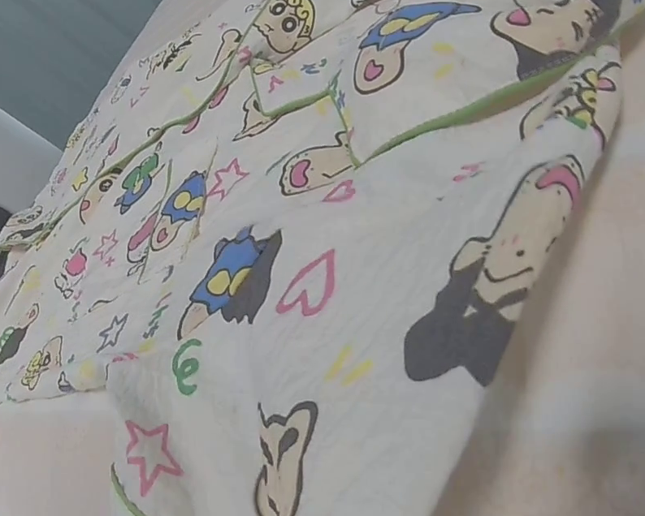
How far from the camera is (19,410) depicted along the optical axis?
0.694ft

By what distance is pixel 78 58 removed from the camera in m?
1.683

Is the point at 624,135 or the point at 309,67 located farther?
the point at 309,67

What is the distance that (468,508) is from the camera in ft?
0.263

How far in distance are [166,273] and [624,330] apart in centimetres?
18.5

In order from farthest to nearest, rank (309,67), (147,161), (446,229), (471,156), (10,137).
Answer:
(10,137)
(147,161)
(309,67)
(471,156)
(446,229)

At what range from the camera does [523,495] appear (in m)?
0.077

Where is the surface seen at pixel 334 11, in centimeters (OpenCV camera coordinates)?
(1.0, -15.5, 25.8)

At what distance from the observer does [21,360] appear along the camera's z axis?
251 mm

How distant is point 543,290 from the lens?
98 millimetres

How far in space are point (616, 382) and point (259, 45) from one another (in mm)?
264

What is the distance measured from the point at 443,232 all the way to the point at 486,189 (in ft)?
0.061

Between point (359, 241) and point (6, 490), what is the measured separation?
251mm

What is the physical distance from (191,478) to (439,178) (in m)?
0.122

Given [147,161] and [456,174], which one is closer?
[456,174]

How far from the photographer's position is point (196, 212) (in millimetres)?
215

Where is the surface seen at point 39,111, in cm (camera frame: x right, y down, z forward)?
(-136.6, -80.9, 185.5)

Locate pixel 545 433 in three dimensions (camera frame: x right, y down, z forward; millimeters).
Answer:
(51, 36, 82)

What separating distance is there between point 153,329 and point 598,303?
0.157 metres

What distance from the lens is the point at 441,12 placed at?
15.4 cm

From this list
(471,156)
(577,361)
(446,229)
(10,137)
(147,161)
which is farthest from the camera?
(10,137)

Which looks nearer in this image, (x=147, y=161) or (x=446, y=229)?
(x=446, y=229)

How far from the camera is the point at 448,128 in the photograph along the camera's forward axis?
0.472 feet
